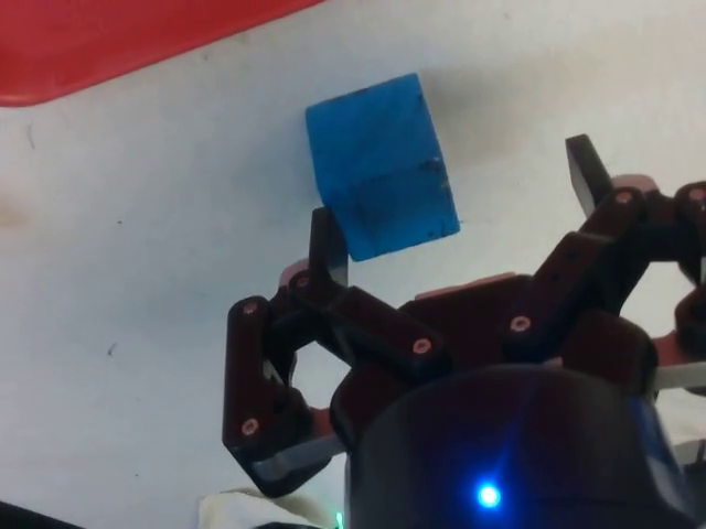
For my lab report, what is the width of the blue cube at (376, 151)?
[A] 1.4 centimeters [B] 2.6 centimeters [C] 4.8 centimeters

C

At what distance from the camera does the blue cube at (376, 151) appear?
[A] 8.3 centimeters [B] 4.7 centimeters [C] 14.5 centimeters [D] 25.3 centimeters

D

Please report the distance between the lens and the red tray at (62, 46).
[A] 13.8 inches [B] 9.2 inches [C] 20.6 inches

B

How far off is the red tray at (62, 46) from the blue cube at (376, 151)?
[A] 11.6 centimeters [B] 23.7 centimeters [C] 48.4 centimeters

A

